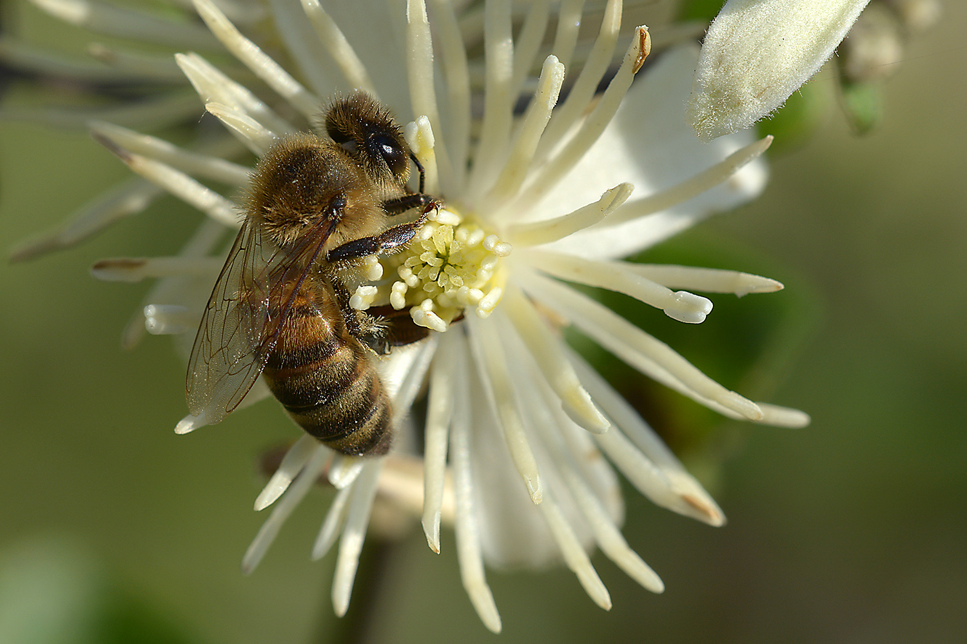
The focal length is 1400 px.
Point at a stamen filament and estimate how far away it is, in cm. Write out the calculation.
Location: (467, 498)
Endpoints: (458, 338), (493, 632)
Span in pixels = sqrt((493 - 458)^2 + (632 - 338)^2) = 296 px
Real span ≈ 1.1 cm
Depth = focal length * real span / span in pixels = 1400 * 1.1 / 296 = 5.2 cm
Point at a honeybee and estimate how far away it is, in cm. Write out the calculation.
Location: (311, 280)
Endpoints: (287, 411), (360, 92)
Span in pixels = sqrt((360 - 287)^2 + (411 - 92)^2) = 327 px
Real span ≈ 1.1 cm
Depth = focal length * real span / span in pixels = 1400 * 1.1 / 327 = 4.7 cm
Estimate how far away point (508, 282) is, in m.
0.05
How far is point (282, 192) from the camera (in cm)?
4.6
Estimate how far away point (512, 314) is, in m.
0.05
